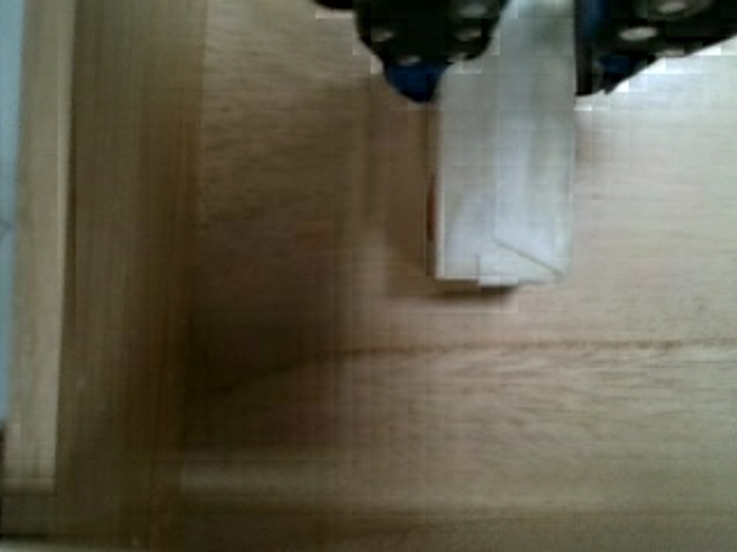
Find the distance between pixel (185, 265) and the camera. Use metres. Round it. 0.19 metres
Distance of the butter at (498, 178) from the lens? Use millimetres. 163 millimetres
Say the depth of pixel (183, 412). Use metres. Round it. 0.19 metres
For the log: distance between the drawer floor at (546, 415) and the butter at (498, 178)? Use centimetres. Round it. 7 centimetres
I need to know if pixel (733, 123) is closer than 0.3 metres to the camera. yes
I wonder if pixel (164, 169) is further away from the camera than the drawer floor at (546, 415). no
